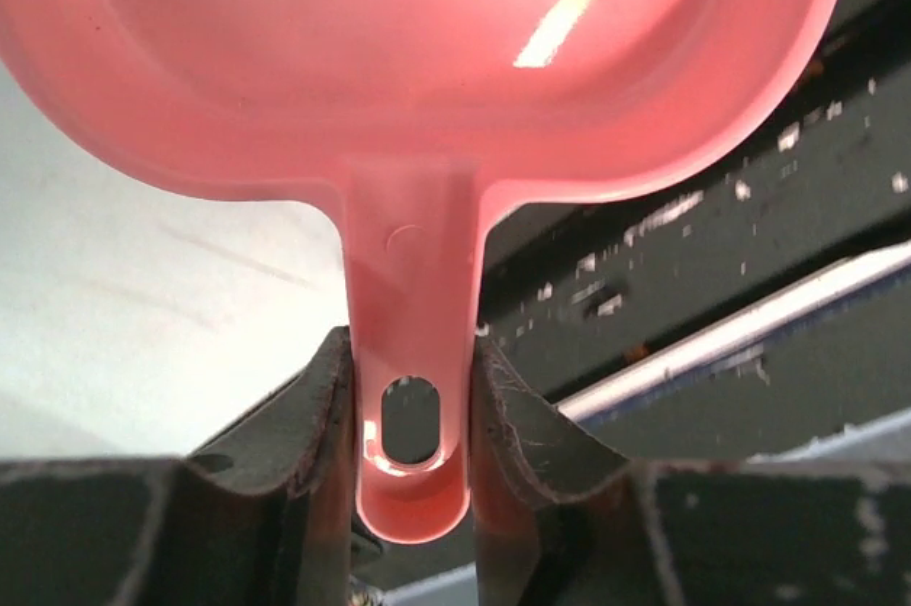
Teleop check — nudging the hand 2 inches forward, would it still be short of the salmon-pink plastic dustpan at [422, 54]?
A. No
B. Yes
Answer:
A
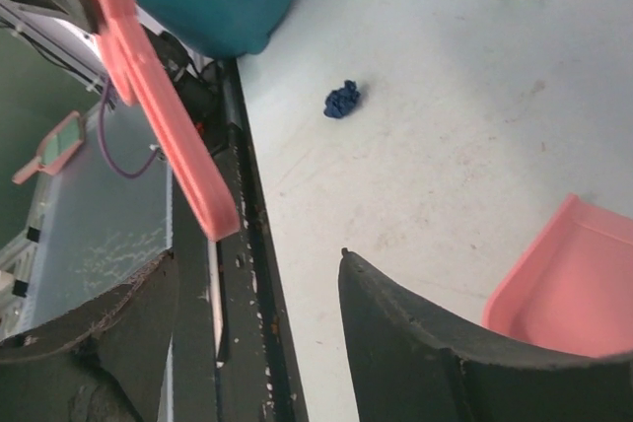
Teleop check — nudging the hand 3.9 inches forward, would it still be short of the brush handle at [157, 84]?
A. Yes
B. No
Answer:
B
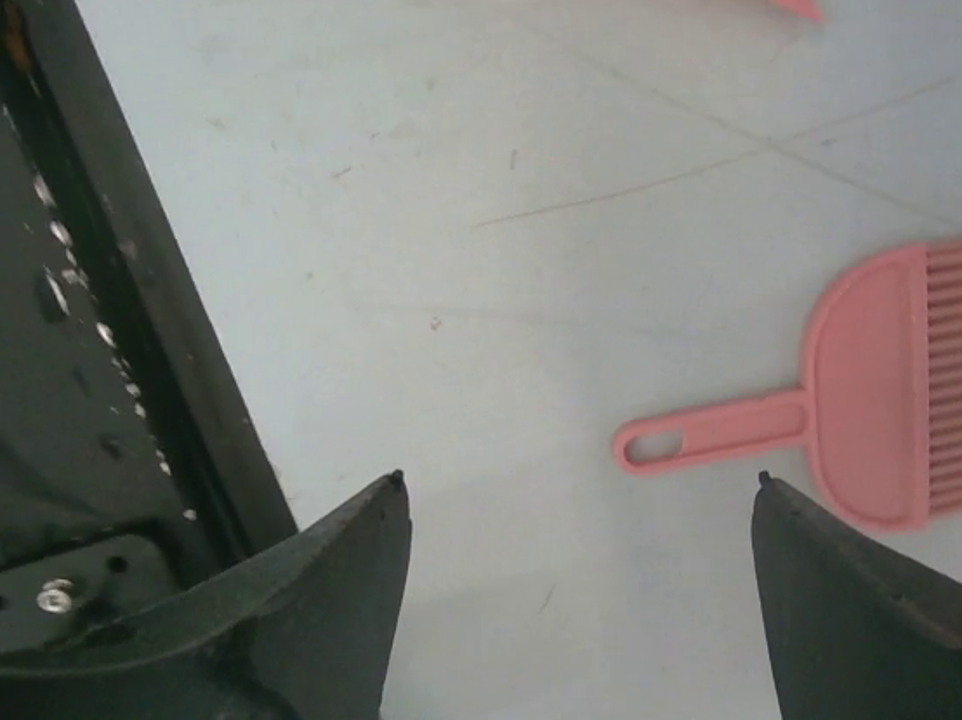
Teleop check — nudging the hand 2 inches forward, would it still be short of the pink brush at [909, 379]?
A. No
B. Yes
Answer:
B
